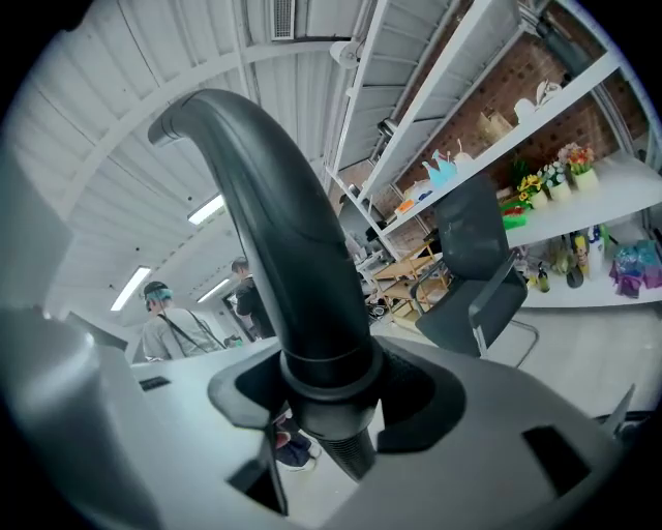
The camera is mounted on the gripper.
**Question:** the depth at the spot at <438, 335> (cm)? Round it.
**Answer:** ~66 cm

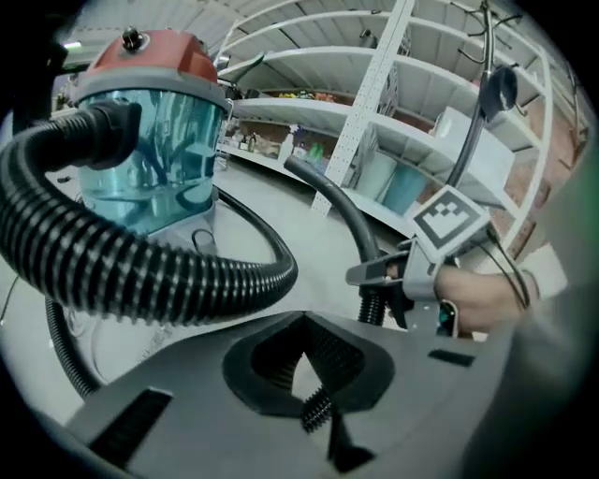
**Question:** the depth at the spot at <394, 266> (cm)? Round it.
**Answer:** ~15 cm

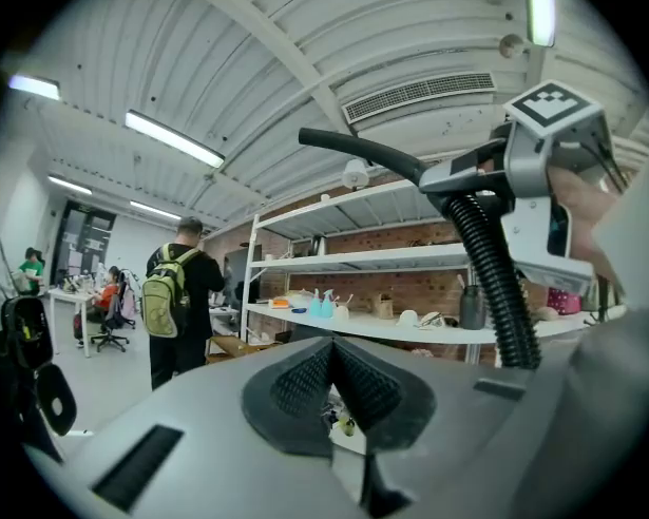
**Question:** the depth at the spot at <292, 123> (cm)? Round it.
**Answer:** ~143 cm

